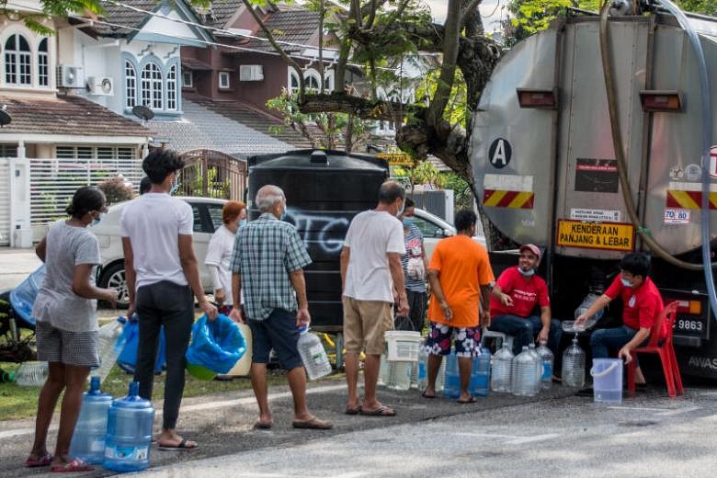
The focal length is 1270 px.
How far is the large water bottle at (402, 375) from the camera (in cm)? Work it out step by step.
Opposite edges: (400, 361), (400, 390)
True span ≈ 24.6 cm
Span in pixels = 390 - 361 = 29 px
Distance = focal length * true span / span in pixels = 1270 * 24.6 / 29 = 1077.3 cm
